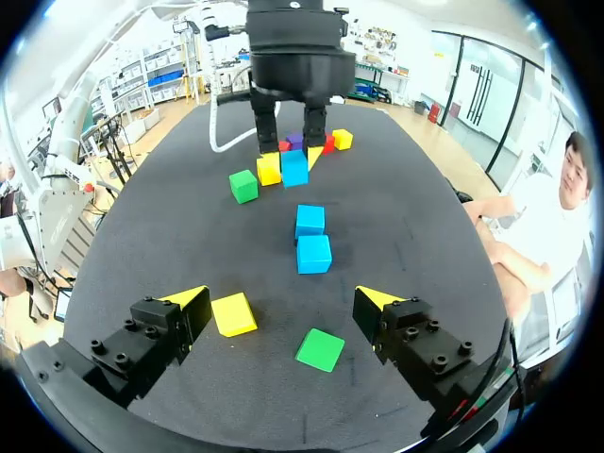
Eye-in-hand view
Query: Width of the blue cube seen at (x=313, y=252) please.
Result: 3.2cm.
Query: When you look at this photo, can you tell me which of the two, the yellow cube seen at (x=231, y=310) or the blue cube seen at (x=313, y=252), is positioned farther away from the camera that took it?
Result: The blue cube.
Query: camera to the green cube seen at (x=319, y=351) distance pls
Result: 12.8cm.
